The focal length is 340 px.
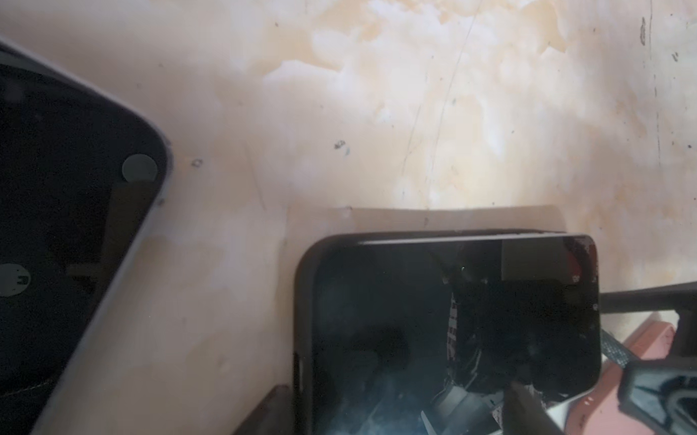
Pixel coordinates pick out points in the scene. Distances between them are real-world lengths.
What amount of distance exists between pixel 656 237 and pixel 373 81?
0.879ft

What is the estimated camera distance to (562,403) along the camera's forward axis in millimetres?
134

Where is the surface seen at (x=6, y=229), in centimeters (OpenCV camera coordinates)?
(-6.1, 0.2, 7.1)

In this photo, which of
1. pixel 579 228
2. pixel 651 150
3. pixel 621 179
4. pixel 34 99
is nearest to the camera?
pixel 34 99

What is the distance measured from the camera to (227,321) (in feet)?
0.317

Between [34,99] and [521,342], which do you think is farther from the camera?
[521,342]

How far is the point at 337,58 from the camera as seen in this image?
113 mm

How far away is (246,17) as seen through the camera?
10.0 cm

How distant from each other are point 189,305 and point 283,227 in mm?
29

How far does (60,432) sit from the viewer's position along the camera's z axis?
82 millimetres

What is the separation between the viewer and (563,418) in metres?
0.168

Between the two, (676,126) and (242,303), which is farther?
(676,126)

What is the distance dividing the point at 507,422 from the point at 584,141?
172mm

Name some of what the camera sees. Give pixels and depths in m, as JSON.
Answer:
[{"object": "phone", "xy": [431, 342], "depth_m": 0.110}]

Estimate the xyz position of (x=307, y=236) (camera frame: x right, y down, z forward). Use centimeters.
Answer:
(-1.2, 0.6, 10.7)

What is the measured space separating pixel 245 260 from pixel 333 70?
62 mm

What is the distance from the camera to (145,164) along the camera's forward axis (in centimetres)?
8.0

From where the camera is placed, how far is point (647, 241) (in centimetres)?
22.8
